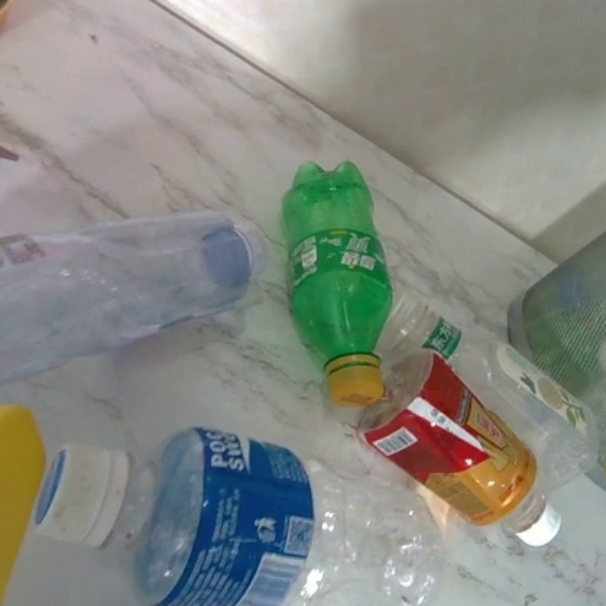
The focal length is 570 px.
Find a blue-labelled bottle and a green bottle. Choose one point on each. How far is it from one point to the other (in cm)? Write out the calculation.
Blue-labelled bottle: pixel (220, 527), depth ≈ 18.5 cm
Green bottle: pixel (339, 272), depth ≈ 32.2 cm
Offset in the image plane ≈ 9.2 cm
Depth offset = 32.2 − 18.5 = 13.7 cm
Distance = √(offset in the image plane² + depth offset²) = √(9.2² + 13.7²) = 16.5 cm
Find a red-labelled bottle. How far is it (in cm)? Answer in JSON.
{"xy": [451, 440], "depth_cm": 30.2}
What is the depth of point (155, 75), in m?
0.405
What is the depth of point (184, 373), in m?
0.283
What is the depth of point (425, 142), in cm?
57.9
